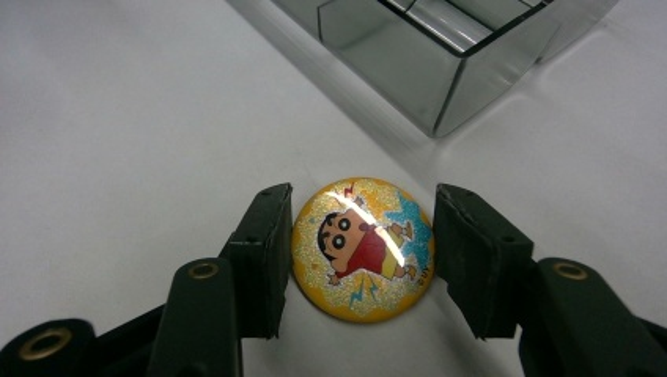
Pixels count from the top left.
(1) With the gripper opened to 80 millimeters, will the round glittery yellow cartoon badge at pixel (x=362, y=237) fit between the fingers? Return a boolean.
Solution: True
